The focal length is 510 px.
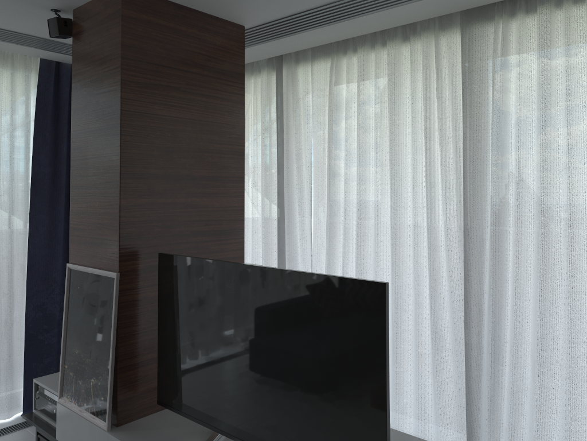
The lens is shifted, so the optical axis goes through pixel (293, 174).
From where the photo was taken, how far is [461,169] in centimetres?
282

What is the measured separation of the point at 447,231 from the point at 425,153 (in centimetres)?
46

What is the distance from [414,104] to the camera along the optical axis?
3014 millimetres

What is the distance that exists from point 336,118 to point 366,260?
951mm

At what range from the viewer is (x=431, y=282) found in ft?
9.45

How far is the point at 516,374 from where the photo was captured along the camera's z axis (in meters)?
2.57

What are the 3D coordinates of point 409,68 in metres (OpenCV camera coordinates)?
(0.71, -0.65, 3.10)

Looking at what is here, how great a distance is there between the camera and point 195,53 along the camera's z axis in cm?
270

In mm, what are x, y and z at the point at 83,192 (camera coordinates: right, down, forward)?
(-1071, 86, 2580)

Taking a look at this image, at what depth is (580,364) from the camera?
2404 millimetres

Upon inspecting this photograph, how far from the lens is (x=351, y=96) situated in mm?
3348

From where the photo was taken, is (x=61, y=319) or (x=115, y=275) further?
(x=61, y=319)

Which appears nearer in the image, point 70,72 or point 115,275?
point 115,275

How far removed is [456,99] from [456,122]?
0.43ft

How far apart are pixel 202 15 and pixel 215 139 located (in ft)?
2.19

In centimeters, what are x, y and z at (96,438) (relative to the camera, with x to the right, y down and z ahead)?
(-91, 121, 232)

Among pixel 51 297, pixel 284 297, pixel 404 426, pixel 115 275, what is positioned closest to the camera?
pixel 284 297

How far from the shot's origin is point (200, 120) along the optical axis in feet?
8.90

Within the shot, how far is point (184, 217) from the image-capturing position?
262cm

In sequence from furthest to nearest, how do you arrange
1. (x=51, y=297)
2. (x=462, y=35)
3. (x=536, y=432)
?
(x=51, y=297), (x=462, y=35), (x=536, y=432)

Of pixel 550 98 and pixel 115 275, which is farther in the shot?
pixel 550 98

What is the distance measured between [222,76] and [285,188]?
1.08m

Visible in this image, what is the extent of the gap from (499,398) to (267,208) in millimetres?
1931
